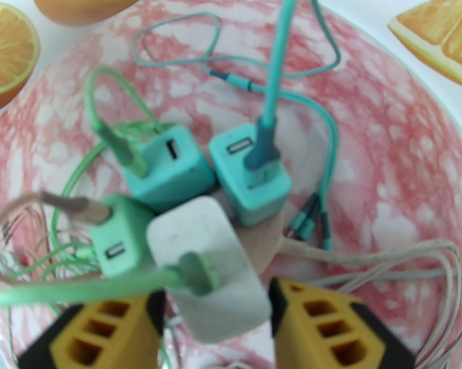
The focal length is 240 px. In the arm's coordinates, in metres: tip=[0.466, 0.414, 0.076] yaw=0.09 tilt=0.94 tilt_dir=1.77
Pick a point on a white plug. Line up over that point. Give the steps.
White plug: pixel (235, 293)
Spot straight below the gripper: (222, 294)
Gap right in the picture: about 0.006 m
Gap up in the picture: about 0.000 m
Picture right, in the arm's axes = (cos(yaw), sin(yaw)) = (cos(0.09), sin(0.09)) = (0.996, 0.090)
Picture up, in the arm's axes = (-sin(yaw), cos(yaw)) = (-0.090, 0.996)
Move = gap right * picture right + gap up * picture up = 0.006 * (0.996, 0.090) + 0.000 * (-0.090, 0.996) = (0.006, 0.001) m
Goal = tip + move = (0.466, 0.414) + (0.006, 0.001) = (0.472, 0.415) m
Length of the move = sqrt(0.006^2 + 0.001^2) = 0.006 m
Already lined up (within 0.02 m)? 0.006 < 0.02, so yes
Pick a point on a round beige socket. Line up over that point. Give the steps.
Round beige socket: pixel (271, 236)
Spot straight below the gripper: (222, 294)
Gap right in the picture: about 0.024 m
Gap up in the picture: about 0.029 m
Picture right, in the arm's axes = (cos(yaw), sin(yaw)) = (cos(0.09), sin(0.09)) = (0.996, 0.090)
Picture up, in the arm's axes = (-sin(yaw), cos(yaw)) = (-0.090, 0.996)
Move = gap right * picture right + gap up * picture up = 0.024 * (0.996, 0.090) + 0.029 * (-0.090, 0.996) = (0.021, 0.031) m
Goal = tip + move = (0.466, 0.414) + (0.021, 0.031) = (0.487, 0.445) m
Length of the move = sqrt(0.021^2 + 0.031^2) = 0.037 m
Already lined up (within 0.02 m)? 0.037 >= 0.02, so no
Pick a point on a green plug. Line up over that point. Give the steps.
Green plug: pixel (119, 238)
Spot straight below the gripper: (222, 294)
Gap right in the picture: about -0.046 m
Gap up in the picture: about 0.023 m
Picture right, in the arm's axes = (cos(yaw), sin(yaw)) = (cos(0.09), sin(0.09)) = (0.996, 0.090)
Picture up, in the arm's axes = (-sin(yaw), cos(yaw)) = (-0.090, 0.996)
Move = gap right * picture right + gap up * picture up = -0.046 * (0.996, 0.090) + 0.023 * (-0.090, 0.996) = (-0.048, 0.019) m
Goal = tip + move = (0.466, 0.414) + (-0.048, 0.019) = (0.418, 0.433) m
Length of the move = sqrt((-0.048)^2 + 0.019^2) = 0.052 m
Already lined up (within 0.02 m)? 0.052 >= 0.02, so no
